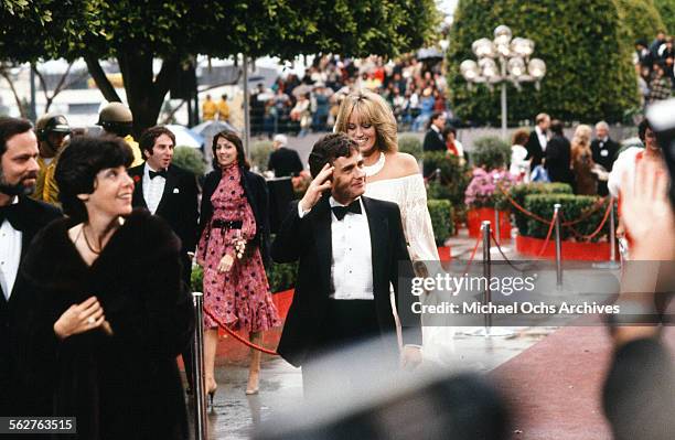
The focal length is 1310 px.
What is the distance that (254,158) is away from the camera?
32531mm

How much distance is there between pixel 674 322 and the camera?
4770 millimetres

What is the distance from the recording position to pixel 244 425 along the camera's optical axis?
8.05 metres

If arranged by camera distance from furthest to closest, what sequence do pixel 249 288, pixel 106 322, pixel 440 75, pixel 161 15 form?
pixel 440 75 > pixel 161 15 > pixel 249 288 > pixel 106 322

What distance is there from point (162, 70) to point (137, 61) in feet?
2.28

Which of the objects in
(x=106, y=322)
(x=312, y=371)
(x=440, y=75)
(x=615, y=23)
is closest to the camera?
(x=106, y=322)

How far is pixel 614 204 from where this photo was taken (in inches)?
639

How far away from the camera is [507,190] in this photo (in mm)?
18844

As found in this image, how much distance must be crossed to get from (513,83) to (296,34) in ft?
48.0

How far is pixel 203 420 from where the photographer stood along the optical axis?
22.5 ft

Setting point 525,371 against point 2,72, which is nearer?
point 525,371

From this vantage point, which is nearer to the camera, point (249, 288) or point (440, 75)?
point (249, 288)

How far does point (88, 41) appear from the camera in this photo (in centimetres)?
1414

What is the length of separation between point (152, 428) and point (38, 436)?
446mm

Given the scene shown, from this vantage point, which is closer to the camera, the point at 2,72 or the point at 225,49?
the point at 225,49

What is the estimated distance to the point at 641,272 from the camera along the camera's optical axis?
4.54m

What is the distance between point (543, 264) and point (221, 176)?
7.67 meters

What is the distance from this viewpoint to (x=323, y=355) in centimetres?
575

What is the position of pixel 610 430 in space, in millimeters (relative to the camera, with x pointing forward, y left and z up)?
(4676, -975, -753)

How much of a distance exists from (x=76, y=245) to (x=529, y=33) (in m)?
25.7

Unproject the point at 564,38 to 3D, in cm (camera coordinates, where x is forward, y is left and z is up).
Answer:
(2923, -506, 407)

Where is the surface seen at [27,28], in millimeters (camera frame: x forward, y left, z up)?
(10961, 2601, 1608)

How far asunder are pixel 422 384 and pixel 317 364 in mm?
1081
